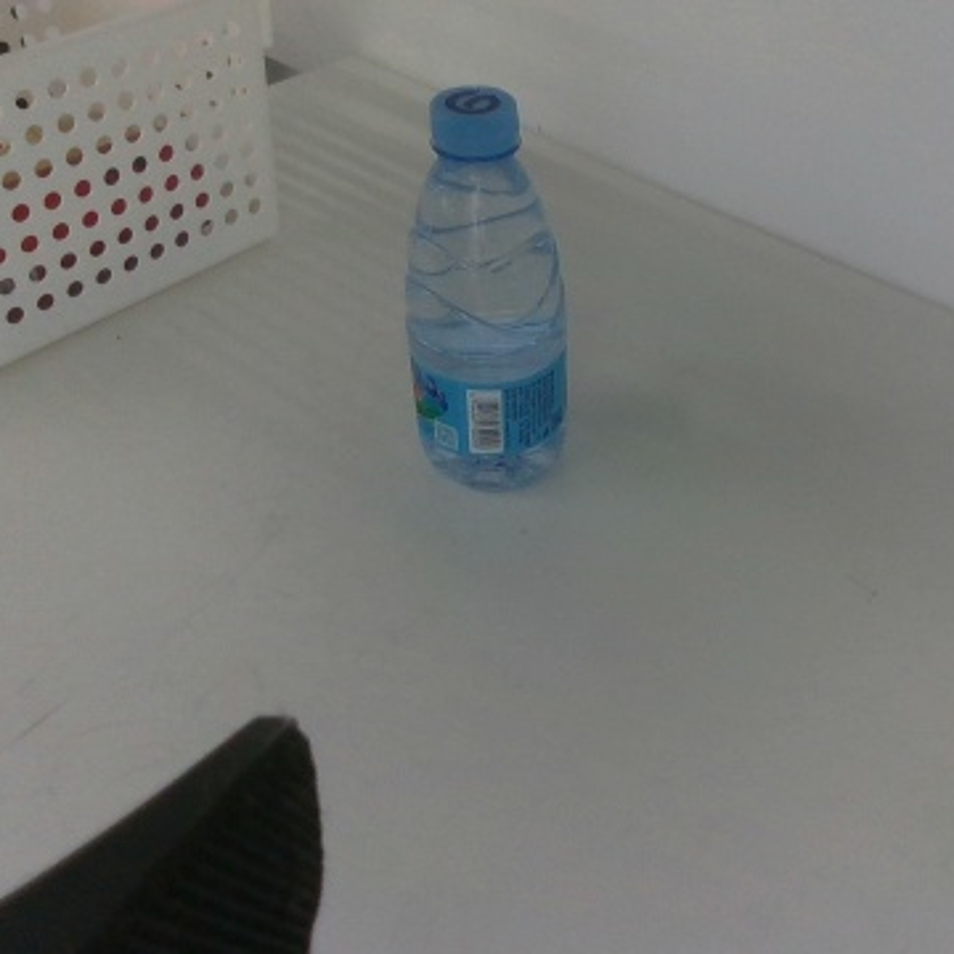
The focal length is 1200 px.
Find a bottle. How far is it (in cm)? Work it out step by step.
Pixel: (486, 287)
Opposite edges: (406, 288), (563, 288)
Span in the image = 563 − 406 = 157 px
Actual span ≈ 6.1 cm
Distance = focal length × actual span / span in the image = 1200 × 6.1 / 157 = 46.6 cm
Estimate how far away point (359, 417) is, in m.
0.56
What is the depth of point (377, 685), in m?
0.45
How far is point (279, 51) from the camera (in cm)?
92.7
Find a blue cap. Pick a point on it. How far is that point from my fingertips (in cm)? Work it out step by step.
Where the fingertips would meet: pixel (684, 794), depth ≈ 11.9 cm
Blue cap: pixel (473, 115), depth ≈ 41.9 cm
Ahead = object depth − fingertip depth = 41.9 − 11.9 = 30.0 cm
Right of the fingertips ≈ -5.7 cm
Down from the fingertips ≈ -15.7 cm
Straight-line distance = √(ahead² + right² + down²) = √(30.0² + (-5.7)² + (-15.7)²) = 34.3 cm
